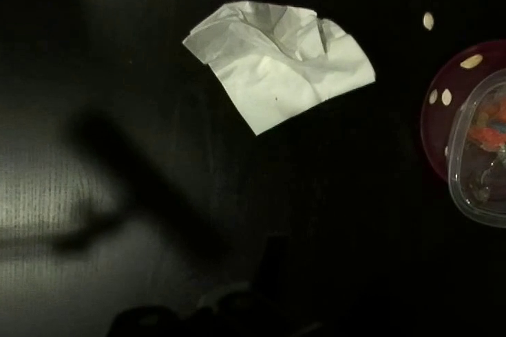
the white paper at 284,58 width (real) - 5.4 in
